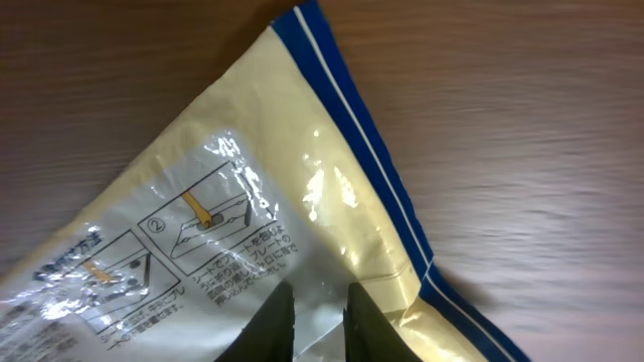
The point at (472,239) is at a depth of 9.9 cm.
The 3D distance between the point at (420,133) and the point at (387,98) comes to 1.3 cm.
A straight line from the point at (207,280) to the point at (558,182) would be 10.7 cm long.
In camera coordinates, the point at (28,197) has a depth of 10.3 cm.
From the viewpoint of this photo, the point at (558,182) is 9.1 cm away.
